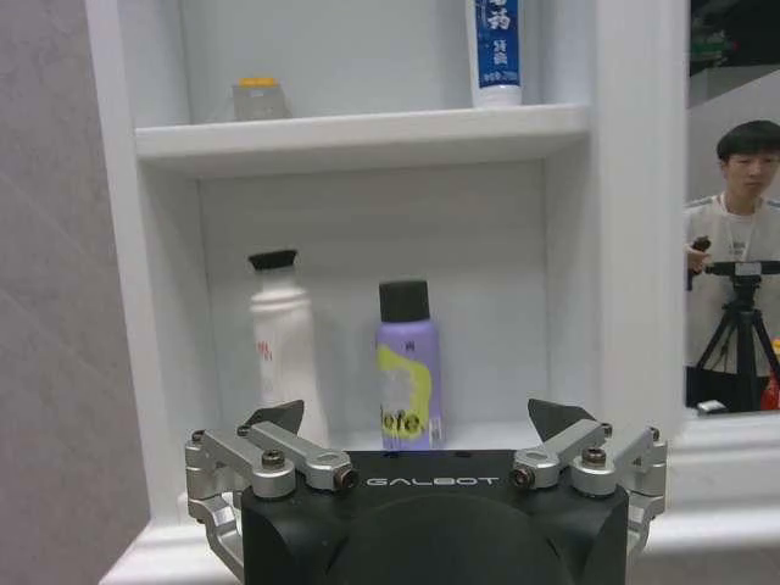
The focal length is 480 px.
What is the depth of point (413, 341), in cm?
31.8
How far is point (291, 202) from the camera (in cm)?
37.9
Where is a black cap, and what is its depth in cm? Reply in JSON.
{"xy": [404, 301], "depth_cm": 32.4}
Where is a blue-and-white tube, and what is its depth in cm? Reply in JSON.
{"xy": [496, 53], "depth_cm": 32.9}
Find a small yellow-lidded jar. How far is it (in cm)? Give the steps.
Position in the image: (255, 99)
Opposite edges: (233, 101), (284, 97)
Apparent size = √((284 - 233)² + (101 - 97)²) = 51 px
Physical size ≈ 3.6 cm
Depth = focal length × physical size / apparent size = 480 × 3.6 / 51 = 33.9 cm
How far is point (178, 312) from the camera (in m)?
0.315
